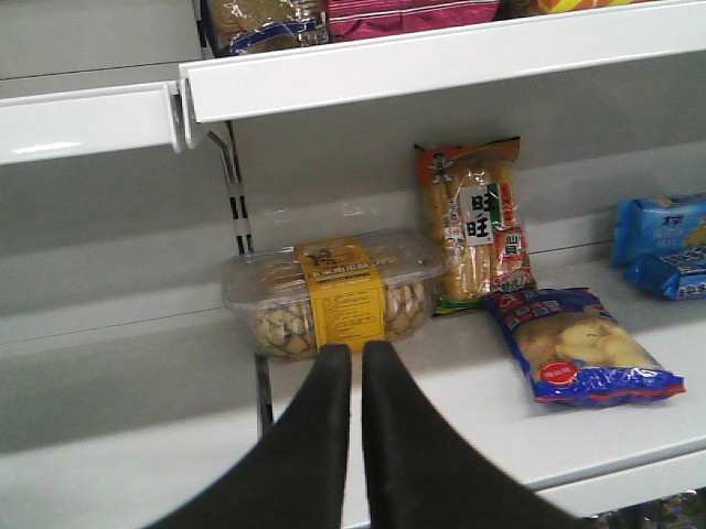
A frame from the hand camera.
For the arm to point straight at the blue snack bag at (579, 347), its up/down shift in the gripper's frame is 18.4 cm down.
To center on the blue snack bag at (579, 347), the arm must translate right.
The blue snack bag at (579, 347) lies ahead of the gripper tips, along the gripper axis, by 31.7 cm.
